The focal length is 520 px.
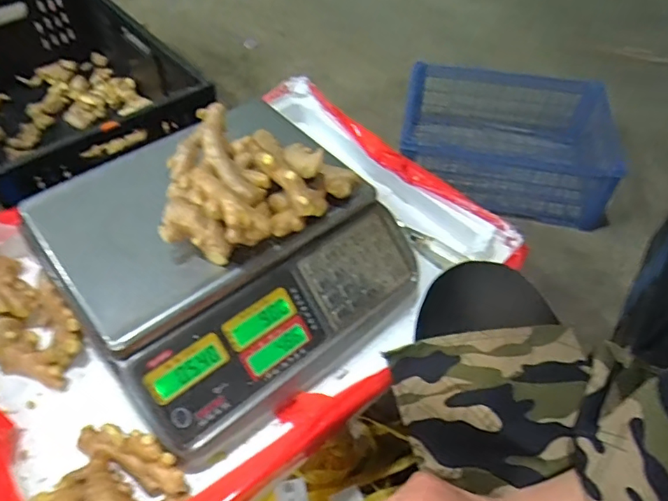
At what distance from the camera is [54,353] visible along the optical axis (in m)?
0.52

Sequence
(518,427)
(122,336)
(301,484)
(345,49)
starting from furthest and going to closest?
(345,49), (301,484), (122,336), (518,427)

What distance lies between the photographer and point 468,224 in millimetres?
657

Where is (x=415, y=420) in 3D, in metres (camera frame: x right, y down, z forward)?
(0.071, 0.149, 0.455)

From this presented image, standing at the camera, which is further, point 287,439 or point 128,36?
point 128,36

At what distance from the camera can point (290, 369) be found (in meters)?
0.52

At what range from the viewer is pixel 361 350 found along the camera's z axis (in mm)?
572

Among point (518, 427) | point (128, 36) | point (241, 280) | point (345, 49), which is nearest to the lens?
point (518, 427)

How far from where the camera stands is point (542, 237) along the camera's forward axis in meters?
0.98

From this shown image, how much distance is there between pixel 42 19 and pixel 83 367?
0.99m

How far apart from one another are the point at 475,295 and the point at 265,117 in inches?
13.91

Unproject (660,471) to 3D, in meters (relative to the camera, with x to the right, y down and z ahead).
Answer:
(0.210, 0.142, 0.337)

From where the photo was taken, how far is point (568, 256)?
3.126ft

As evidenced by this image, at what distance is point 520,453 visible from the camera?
40.0 centimetres

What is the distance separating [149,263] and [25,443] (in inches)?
8.40

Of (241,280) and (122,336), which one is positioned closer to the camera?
(122,336)

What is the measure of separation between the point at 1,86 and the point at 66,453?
1.01m

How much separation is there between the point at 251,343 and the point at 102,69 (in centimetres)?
100.6

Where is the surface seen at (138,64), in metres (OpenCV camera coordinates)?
(-0.427, -0.407, 1.125)

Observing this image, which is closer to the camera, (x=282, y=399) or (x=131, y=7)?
(x=282, y=399)

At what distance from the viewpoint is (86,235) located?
52.1 centimetres

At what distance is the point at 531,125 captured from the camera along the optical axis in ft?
3.94

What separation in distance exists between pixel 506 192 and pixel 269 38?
2.437 ft
